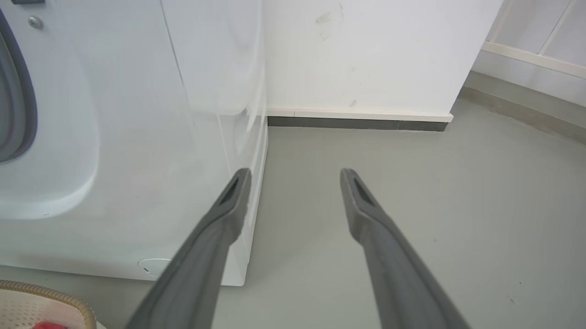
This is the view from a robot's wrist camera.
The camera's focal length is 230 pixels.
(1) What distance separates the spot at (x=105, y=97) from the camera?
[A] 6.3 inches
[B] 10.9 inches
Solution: A
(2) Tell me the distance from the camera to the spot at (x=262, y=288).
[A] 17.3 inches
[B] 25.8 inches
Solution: A
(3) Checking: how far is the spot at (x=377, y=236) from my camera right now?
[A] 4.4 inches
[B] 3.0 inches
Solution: B
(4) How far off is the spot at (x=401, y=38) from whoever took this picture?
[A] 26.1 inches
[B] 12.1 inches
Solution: A
